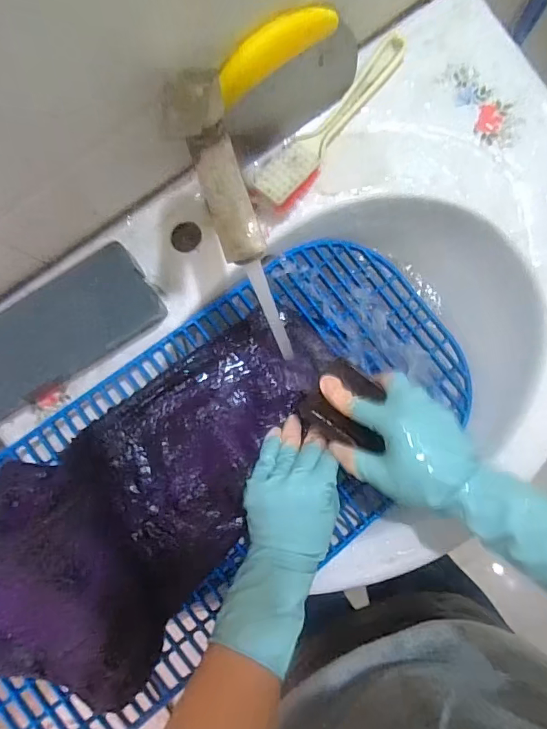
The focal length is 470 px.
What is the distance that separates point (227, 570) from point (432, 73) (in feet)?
1.655

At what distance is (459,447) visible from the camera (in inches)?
14.67

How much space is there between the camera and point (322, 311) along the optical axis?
0.476m

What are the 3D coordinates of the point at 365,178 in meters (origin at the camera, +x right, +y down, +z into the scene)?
(0.089, -0.180, 0.454)

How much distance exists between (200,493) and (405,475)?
0.177m

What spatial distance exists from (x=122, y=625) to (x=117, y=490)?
0.104 metres

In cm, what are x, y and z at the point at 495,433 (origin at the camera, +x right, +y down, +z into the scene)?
(21.7, 6.8, 45.7)

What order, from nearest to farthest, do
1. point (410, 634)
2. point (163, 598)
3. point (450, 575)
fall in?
point (163, 598) < point (410, 634) < point (450, 575)

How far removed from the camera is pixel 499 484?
334mm

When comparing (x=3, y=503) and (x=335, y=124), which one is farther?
(x=335, y=124)

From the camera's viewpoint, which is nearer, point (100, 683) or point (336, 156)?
point (100, 683)

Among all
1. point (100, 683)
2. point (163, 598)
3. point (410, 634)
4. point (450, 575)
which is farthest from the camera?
point (450, 575)

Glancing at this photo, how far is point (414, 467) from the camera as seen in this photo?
362 millimetres

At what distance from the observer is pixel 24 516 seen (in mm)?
390

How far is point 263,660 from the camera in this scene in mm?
338

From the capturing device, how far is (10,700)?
390 mm

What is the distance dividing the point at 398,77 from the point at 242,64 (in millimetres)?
179

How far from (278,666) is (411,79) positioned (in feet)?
1.703

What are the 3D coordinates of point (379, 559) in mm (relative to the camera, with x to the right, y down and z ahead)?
(99, 182, 438)

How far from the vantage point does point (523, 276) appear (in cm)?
44.1

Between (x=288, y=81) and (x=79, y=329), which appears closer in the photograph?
(x=288, y=81)

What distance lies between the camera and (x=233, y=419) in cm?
42.8

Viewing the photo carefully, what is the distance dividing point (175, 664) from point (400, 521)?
0.236m
